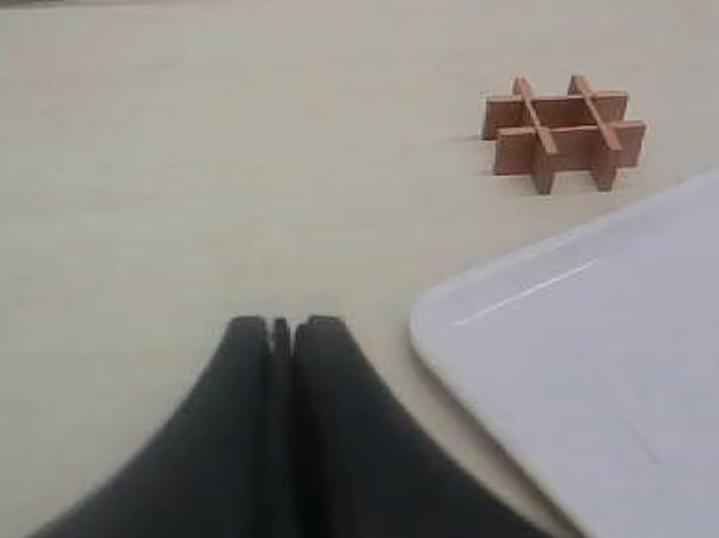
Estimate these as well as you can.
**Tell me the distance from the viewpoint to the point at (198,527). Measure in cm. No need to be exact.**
7 centimetres

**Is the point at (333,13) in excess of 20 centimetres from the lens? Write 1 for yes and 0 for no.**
1

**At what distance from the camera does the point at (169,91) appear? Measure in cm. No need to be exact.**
52 centimetres

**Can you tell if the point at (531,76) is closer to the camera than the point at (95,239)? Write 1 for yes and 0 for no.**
0

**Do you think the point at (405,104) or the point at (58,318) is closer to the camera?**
The point at (58,318)

